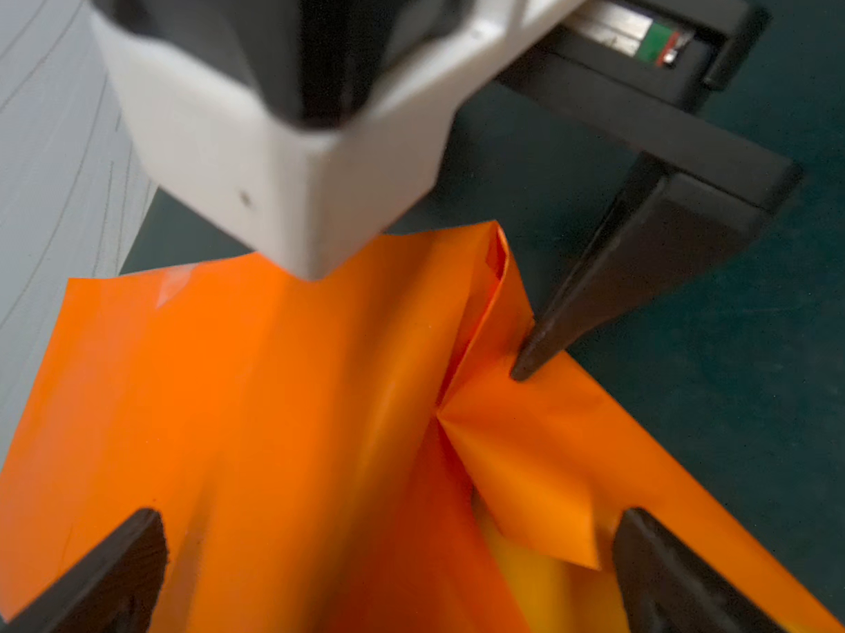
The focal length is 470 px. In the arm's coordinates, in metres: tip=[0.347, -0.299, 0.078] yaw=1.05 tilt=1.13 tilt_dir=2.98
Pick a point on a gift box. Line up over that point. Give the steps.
Gift box: at (544, 593)
Where the gripper would land: (497, 549)
Offset right in the picture ≈ 0.010 m
Offset up in the picture ≈ -0.009 m
Picture right, in the arm's axes = (cos(yaw), sin(yaw)) = (cos(1.05), sin(1.05)) = (0.498, 0.867)
Picture up, in the arm's axes = (-sin(yaw), cos(yaw)) = (-0.867, 0.498)
Move = offset right × picture right + offset up × picture up = 0.010 × (0.498, 0.867) + (-0.009) × (-0.867, 0.498) = (0.013, 0.004) m
Goal = tip + move = (0.347, -0.299) + (0.013, 0.004) = (0.360, -0.295) m
Distance to move = √(0.013² + 0.004²) = 0.014 m
Lined up before moving (within 0.02 m)? 0.014 < 0.02, so yes
